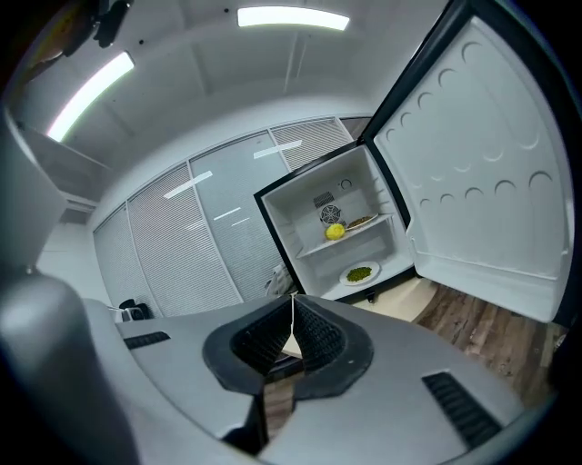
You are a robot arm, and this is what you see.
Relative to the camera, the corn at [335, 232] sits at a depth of 16 inches.
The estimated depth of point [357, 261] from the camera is 22 inches.
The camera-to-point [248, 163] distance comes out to 59 inches.
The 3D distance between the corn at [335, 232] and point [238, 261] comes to 48 inches.
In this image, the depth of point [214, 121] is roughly 58 inches.
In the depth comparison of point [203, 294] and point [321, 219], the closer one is point [321, 219].
